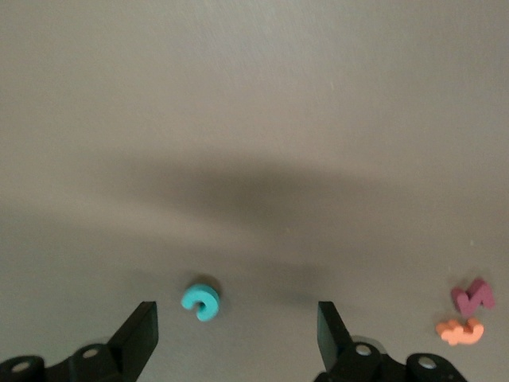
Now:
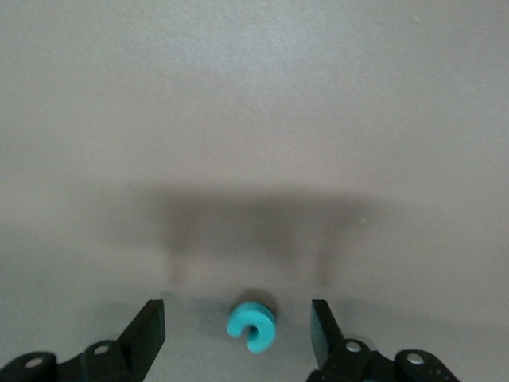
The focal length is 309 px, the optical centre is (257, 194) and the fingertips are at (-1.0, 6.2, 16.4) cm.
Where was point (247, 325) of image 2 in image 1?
[197, 301]
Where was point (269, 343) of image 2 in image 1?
[213, 314]
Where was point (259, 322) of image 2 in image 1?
[206, 300]
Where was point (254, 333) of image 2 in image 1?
[202, 306]
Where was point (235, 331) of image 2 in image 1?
[187, 305]
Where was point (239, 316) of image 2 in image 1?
[192, 294]
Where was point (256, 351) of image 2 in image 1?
[203, 320]
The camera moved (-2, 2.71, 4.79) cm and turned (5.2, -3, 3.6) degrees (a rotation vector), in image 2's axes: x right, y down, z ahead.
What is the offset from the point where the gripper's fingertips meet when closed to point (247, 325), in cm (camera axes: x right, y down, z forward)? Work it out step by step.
Same point in image 1: (197, 301)
Lens distortion: small
Corrected for the turn = (197, 301) rotated by (-5.2, 3, -3.6) degrees = (220, 336)
Shift in x = 220 - 247 = -27 px
Pixels from centre = 220 - 257 = -37 px
Depth = (focal length * move right - pixels from centre * move ahead) / shift = (309 * (-2) - (-37) * 4.79) / (-27) = (-618 - (-177.23)) / (-27) = -440.77 / (-27) = 16.3 cm
Right of the camera = (x - centre x) * depth / focal length = (247 - 257) * 16.3 / 309 = -0.5 cm
Down from the camera = (y - centre y) * depth / focal length = (325 - 194) * 16.3 / 309 = 6.9 cm
Offset = (right, down, depth) - fingertips = (-0.5, 6.9, 16.3) - (-1.0, 6.2, 16.4) = (0.5, 0.7, -0.1) cm
Would the fingertips close on that exact spot? yes
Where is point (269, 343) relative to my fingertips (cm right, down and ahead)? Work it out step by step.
Same point in image 1: (213, 314)
Lens distortion: small
Corrected for the turn = (213, 314) rotated by (-5.2, 3, -3.6) degrees = (237, 349)
Shift in x = 237 - 269 = -32 px
Pixels from centre = 237 - 257 = -20 px
Depth = (focal length * move right - pixels from centre * move ahead) / shift = (309 * (-2) - (-20) * 4.79) / (-32) = (-618 - (-95.8)) / (-32) = -522.2 / (-32) = 16.3 cm
Right of the camera = (x - centre x) * depth / focal length = (269 - 257) * 16.3 / 309 = 0.6 cm
Down from the camera = (y - centre y) * depth / focal length = (343 - 194) * 16.3 / 309 = 7.9 cm
Offset = (right, down, depth) - fingertips = (0.6, 7.9, 16.3) - (-1.0, 6.2, 16.4) = (1.6, 1.7, -0.1) cm
Would the fingertips close on that exact spot? maybe
